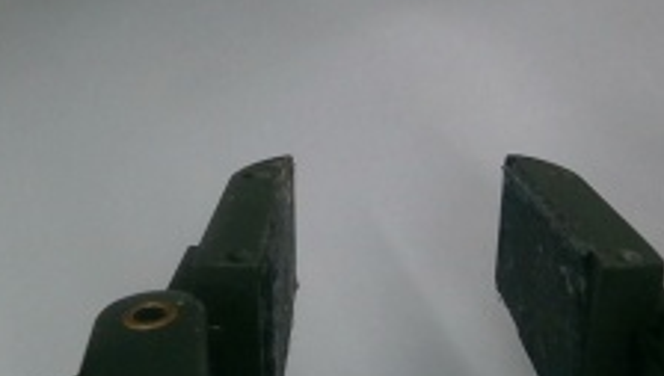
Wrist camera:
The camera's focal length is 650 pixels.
Checking: how far is pixel x=182, y=214 from my camera right now? -> 19.6 centimetres
What distance is pixel x=502, y=341 from the camera at? -> 15.4 centimetres
Range to pixel x=567, y=270? -> 7.7 centimetres
Please tell me the depth of pixel x=125, y=167 as seen from the camera. -> 21.1 centimetres
Depth estimate for pixel x=63, y=291, please. -> 19.3 centimetres
What's the straight distance from pixel x=123, y=338 over to pixel x=63, y=291? -> 13.9 centimetres
